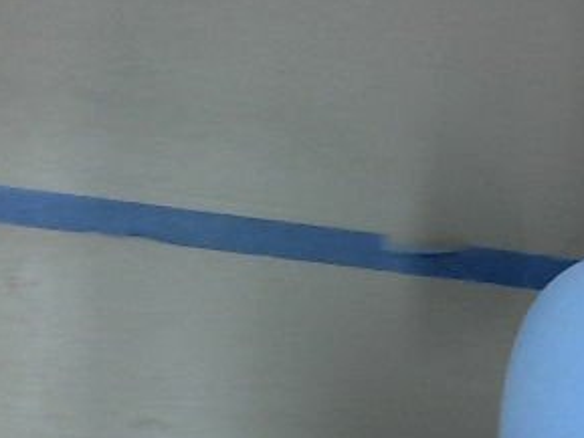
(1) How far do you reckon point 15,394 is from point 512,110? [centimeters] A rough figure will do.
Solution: 16
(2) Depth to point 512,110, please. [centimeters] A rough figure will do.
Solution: 24
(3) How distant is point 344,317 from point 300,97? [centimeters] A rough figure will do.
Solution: 6
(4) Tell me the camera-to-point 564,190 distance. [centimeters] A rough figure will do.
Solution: 24
